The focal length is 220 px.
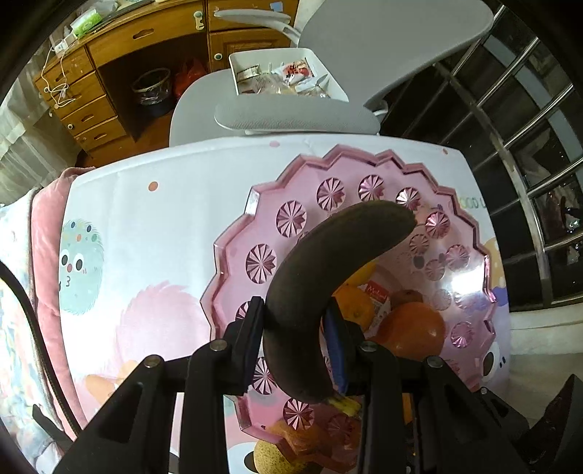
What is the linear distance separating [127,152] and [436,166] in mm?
1301

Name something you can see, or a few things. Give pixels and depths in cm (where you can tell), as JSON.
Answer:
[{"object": "wooden desk", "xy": [109, 73]}, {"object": "grey chair", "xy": [292, 117], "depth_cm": 23.4}, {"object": "cartoon-print cloth", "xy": [153, 226], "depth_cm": 20.1}, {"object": "pink glass fruit bowl", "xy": [262, 219]}]

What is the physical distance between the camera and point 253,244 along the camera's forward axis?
15.6 centimetres

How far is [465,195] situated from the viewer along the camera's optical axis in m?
0.279

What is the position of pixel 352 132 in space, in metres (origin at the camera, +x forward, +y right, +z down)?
(0.267, 0.085, -0.155)

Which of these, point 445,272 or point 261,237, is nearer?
point 261,237

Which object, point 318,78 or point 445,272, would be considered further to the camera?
point 318,78

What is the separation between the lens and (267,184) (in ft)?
0.506

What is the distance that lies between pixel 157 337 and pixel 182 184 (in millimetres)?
160

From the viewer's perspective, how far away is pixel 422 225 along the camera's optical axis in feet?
0.675

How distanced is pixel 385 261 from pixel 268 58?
66.0 centimetres

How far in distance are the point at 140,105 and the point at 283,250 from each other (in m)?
1.311

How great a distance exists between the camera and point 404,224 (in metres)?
0.101

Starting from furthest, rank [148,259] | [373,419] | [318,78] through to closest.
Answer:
[318,78]
[148,259]
[373,419]

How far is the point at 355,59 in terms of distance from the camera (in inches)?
13.13

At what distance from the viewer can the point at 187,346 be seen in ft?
0.584

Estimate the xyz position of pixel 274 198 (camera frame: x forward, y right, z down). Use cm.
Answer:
(15.9, -1.1, -3.5)

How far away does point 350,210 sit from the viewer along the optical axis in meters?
0.107
